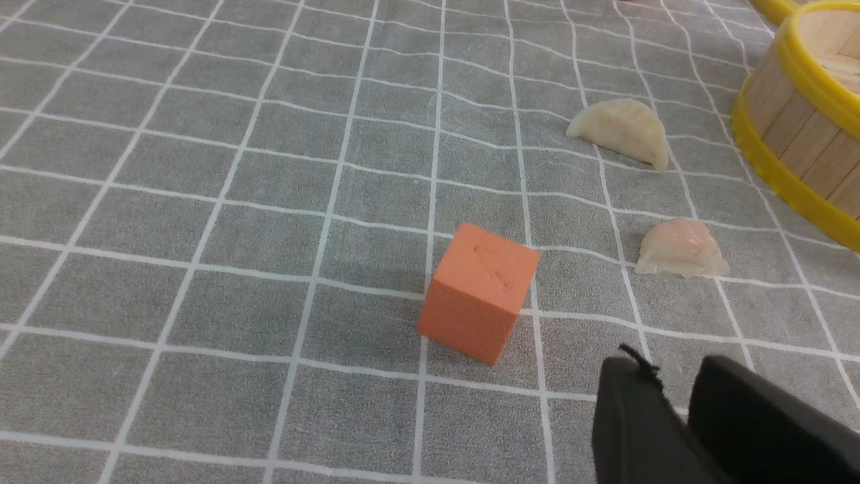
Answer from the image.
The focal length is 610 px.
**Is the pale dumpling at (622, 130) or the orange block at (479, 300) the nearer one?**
the orange block

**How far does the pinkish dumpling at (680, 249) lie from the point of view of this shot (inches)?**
12.2 inches

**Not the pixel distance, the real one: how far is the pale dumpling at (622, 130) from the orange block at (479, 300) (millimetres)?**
189 millimetres

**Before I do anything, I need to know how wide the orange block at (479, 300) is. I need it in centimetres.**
3.4 centimetres

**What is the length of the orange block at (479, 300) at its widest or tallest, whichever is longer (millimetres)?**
48 millimetres

